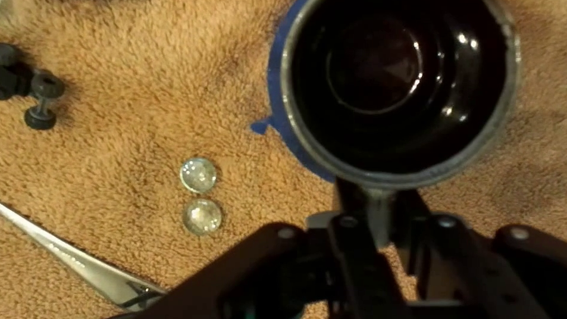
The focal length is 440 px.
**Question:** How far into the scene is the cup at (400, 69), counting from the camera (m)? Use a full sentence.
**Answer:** In camera coordinates, the cup at (400, 69) has a depth of 0.197 m.

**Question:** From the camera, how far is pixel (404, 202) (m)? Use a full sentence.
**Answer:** The camera sees pixel (404, 202) at a depth of 0.149 m.

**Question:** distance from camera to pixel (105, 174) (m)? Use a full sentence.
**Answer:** The z-distance from the camera to pixel (105, 174) is 0.224 m.

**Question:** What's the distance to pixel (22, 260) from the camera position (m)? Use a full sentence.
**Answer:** The camera is separated from pixel (22, 260) by 0.235 m.

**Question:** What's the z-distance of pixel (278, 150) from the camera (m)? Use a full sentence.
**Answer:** The distance from the camera to pixel (278, 150) is 0.226 m.

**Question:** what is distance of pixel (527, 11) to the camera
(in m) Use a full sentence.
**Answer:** The z-distance from the camera to pixel (527, 11) is 0.215 m.

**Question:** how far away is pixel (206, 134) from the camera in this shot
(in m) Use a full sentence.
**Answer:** Measured from the camera, pixel (206, 134) is 0.221 m away.

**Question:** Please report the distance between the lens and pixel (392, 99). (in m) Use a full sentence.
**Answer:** From where the picture was taken, pixel (392, 99) is about 0.202 m away.

